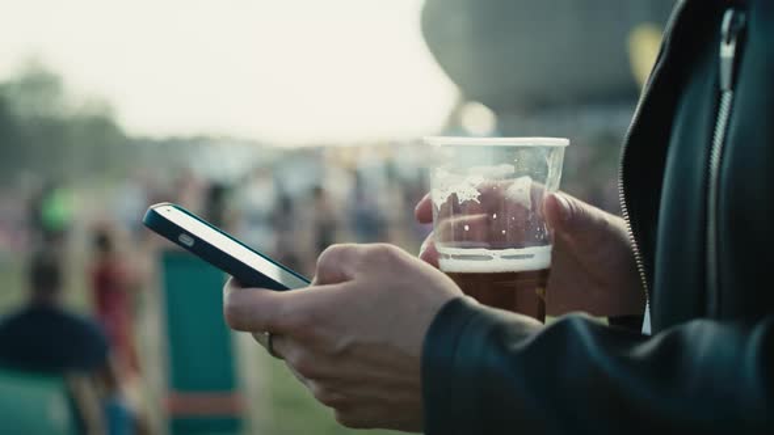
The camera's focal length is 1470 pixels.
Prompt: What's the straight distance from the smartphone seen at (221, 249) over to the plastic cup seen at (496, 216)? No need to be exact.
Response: Estimated: 18 cm.

